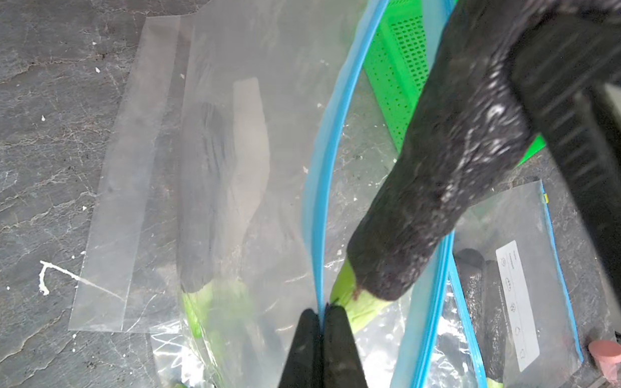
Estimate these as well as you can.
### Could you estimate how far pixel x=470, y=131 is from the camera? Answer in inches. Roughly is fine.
3 in.

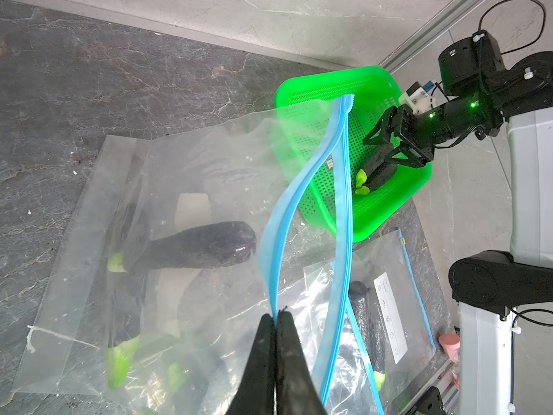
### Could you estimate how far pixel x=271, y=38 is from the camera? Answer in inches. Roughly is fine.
19 in.

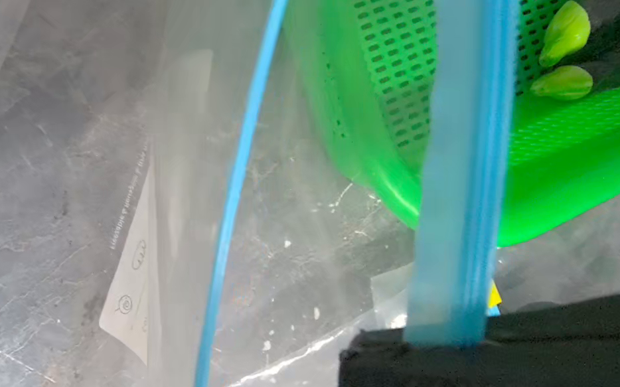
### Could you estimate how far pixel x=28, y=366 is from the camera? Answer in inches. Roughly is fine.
8 in.

